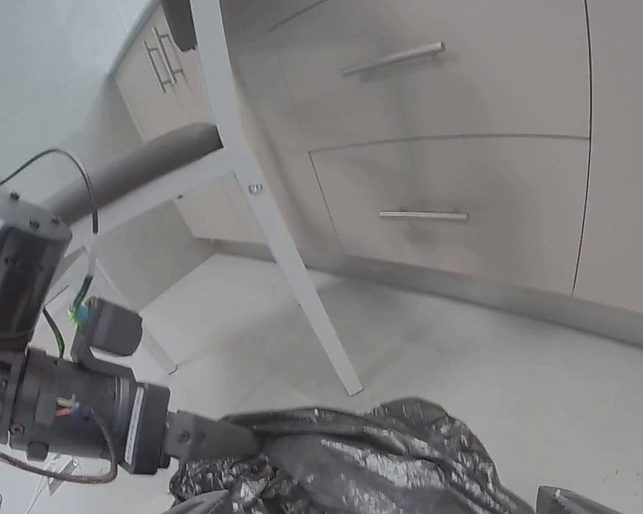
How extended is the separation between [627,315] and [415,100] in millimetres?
449

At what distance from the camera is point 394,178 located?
501 millimetres

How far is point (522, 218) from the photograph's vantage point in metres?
0.38

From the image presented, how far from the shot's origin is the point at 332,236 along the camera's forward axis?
68.5cm

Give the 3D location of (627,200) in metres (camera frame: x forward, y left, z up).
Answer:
(0.268, -0.333, 0.085)

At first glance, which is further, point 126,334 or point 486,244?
point 486,244

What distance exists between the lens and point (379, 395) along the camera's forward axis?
47.9cm

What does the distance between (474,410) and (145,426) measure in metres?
0.42

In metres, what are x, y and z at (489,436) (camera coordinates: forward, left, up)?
(0.345, -0.221, -0.234)

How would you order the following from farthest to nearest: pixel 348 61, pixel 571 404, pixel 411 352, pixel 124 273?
pixel 124 273 > pixel 411 352 > pixel 348 61 > pixel 571 404

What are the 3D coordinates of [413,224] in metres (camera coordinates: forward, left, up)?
(0.520, -0.149, 0.056)

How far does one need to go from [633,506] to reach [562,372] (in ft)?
0.74

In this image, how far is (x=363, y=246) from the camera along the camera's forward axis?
636mm

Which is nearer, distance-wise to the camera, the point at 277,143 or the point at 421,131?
the point at 421,131

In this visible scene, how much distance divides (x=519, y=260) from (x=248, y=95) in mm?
572

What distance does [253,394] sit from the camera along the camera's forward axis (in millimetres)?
577

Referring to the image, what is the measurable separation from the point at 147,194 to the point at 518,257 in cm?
46.3

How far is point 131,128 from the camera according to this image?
41.29 inches

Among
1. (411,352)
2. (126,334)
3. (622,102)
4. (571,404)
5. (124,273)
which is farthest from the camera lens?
(124,273)

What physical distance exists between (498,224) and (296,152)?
1.273 ft

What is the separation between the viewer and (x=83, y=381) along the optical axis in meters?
0.14

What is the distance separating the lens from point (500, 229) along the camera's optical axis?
411 millimetres
